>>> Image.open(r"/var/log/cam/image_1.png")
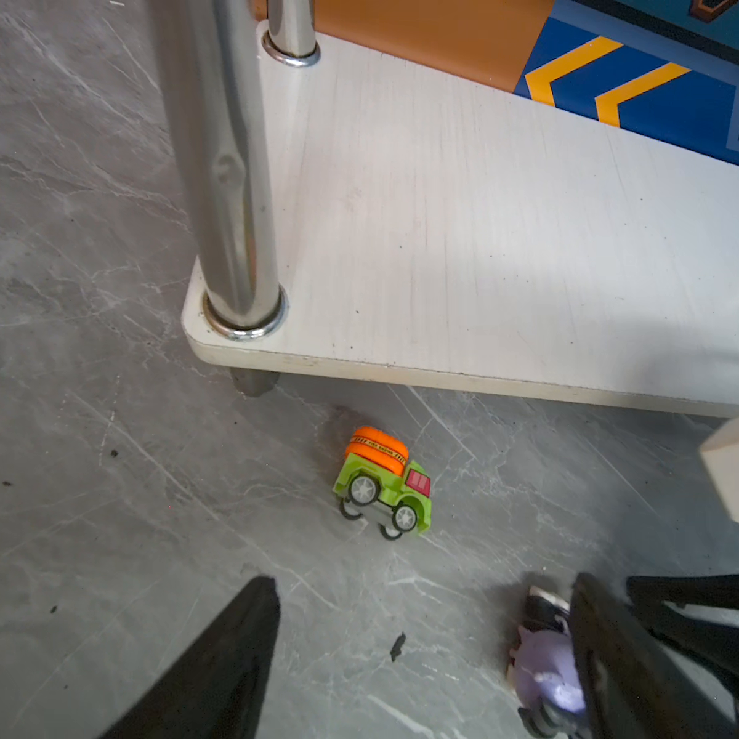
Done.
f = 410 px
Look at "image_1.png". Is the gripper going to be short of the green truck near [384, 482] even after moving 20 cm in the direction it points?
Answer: no
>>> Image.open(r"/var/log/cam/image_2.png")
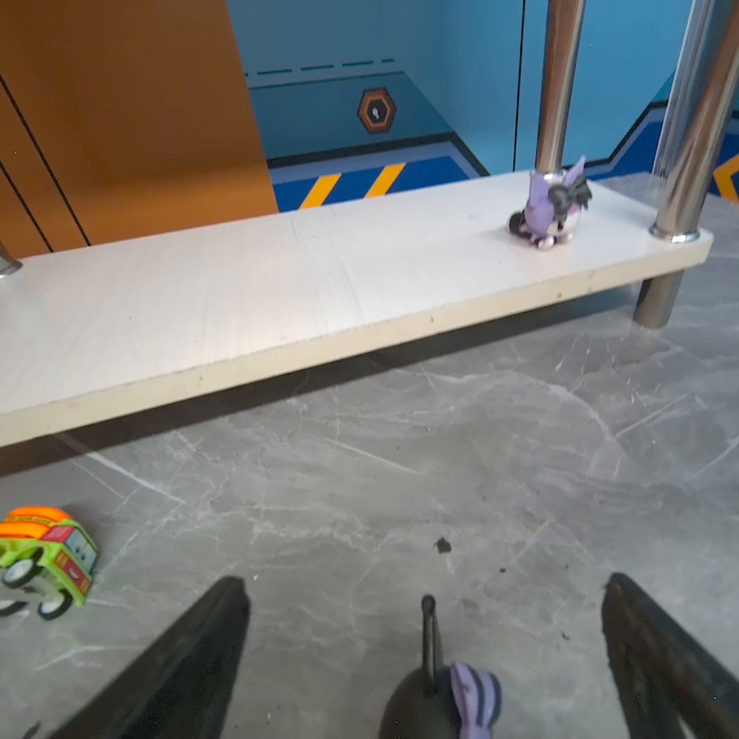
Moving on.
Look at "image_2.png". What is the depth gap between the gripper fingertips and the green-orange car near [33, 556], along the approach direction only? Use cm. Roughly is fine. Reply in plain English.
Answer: Projected onto the approach axis, the distance from the fingertips to the green-orange car near [33, 556] comes to 6 cm.
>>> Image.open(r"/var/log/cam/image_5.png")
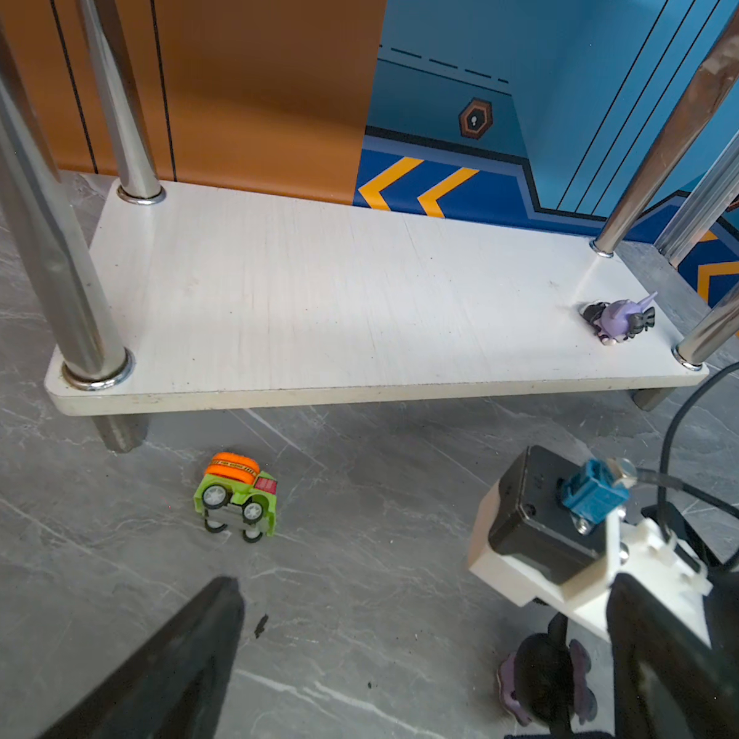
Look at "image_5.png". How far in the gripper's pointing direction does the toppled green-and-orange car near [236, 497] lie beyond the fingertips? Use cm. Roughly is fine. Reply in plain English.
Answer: The toppled green-and-orange car near [236, 497] lies ahead of the gripper tips, along the gripper axis, by 12 cm.
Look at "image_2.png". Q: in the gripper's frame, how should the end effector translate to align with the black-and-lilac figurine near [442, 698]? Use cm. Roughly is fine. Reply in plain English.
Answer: The sideways and vertical offset from the gripper's axis to the black-and-lilac figurine near [442, 698] is 1 cm to the right and 4 cm down.
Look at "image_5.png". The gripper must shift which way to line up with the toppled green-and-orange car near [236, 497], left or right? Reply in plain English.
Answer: Measured against the claw, the toppled green-and-orange car near [236, 497] lies left.
